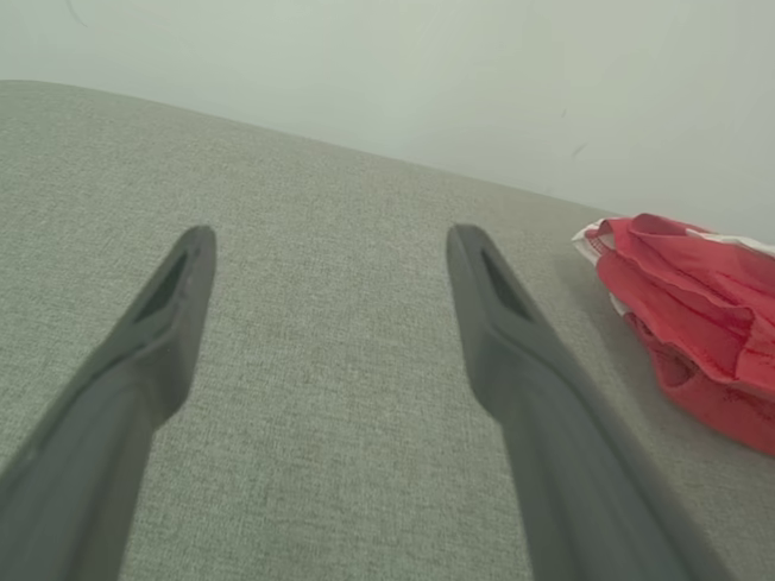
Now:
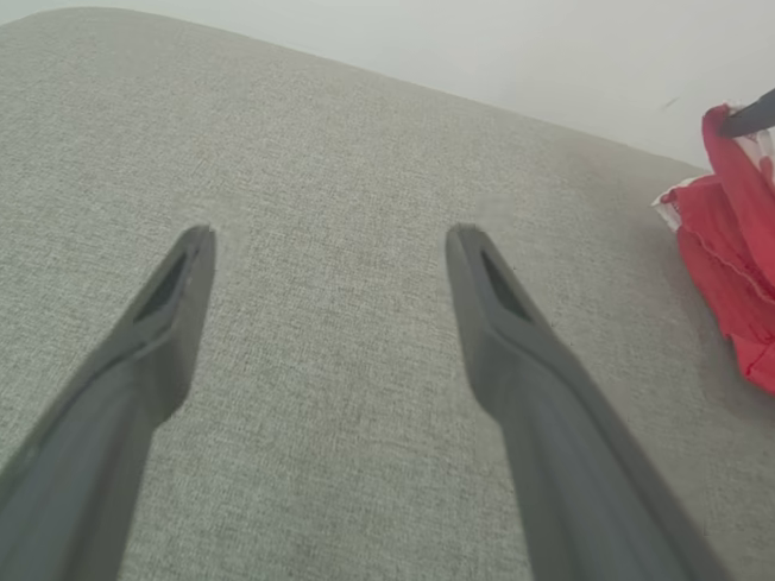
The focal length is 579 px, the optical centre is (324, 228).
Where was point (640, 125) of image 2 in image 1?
[548, 171]
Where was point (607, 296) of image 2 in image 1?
hidden
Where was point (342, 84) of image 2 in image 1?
[257, 150]
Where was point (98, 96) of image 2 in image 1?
[3, 176]
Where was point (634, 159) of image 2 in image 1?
[539, 209]
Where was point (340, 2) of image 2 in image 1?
[257, 67]
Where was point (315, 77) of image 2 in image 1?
[230, 145]
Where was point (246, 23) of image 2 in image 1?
[166, 88]
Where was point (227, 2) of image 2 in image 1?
[145, 69]
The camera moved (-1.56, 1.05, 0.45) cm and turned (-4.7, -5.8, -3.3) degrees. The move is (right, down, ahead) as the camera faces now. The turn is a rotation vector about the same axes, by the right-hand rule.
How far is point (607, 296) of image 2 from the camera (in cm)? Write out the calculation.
Same point in image 1: hidden, so can't triangulate
Depth by eye ≈ 27.4 cm
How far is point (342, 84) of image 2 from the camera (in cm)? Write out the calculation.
Same point in image 1: (257, 150)
Lens distortion: small
Without the rotation = (257, 150) rotated by (4.7, 5.8, 3.3) degrees = (321, 100)
Disparity in x = 321 − 342 = -21 px
Pixels from centre = 321 − 324 = -3 px
Depth = (focal length × move right − pixels from centre × move ahead) / disparity = (579 × (-1.56) − (-3) × 0.45) / (-21) = (-903.24 − (-1.35)) / (-21) = -901.89 / (-21) = 42.9 cm
